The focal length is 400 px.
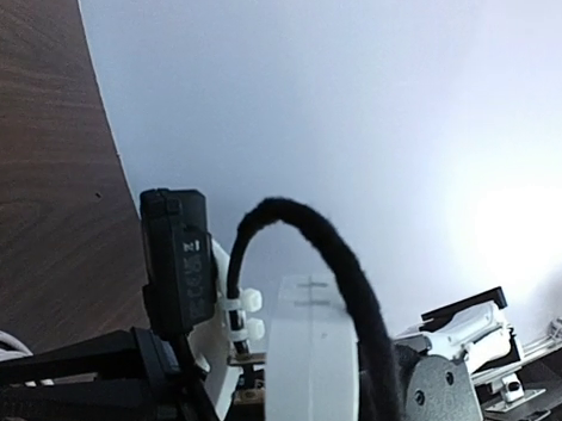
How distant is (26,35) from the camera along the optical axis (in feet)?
1.224

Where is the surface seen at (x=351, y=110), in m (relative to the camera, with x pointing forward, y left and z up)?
(0.649, -0.115, 0.168)

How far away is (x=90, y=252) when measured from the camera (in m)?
0.414

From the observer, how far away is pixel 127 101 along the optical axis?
62.0cm

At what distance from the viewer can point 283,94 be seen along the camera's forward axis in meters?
0.640

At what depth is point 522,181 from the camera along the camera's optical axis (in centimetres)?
68.0

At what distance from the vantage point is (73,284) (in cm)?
35.9

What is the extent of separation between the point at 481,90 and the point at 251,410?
0.692 m

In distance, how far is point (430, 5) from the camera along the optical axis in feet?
2.066

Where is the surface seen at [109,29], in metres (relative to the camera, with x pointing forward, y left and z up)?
(0.609, 0.299, 0.316)

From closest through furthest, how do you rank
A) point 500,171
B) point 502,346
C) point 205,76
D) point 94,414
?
point 94,414 → point 502,346 → point 205,76 → point 500,171

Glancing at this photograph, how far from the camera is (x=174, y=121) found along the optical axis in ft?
2.072

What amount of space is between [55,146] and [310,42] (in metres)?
0.430

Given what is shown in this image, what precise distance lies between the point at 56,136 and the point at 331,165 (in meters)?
0.422

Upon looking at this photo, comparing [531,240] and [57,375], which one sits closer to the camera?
[57,375]

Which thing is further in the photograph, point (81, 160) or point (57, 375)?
point (81, 160)

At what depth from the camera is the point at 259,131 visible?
645mm

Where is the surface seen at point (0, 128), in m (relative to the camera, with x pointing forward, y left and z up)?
(0.302, 0.255, 0.079)

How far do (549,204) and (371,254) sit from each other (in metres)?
0.396

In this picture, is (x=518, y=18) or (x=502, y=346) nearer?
(x=502, y=346)

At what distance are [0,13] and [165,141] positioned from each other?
34.3 cm

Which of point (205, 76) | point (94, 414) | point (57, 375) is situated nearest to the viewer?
point (94, 414)

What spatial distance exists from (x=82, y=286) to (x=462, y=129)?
64.1 cm
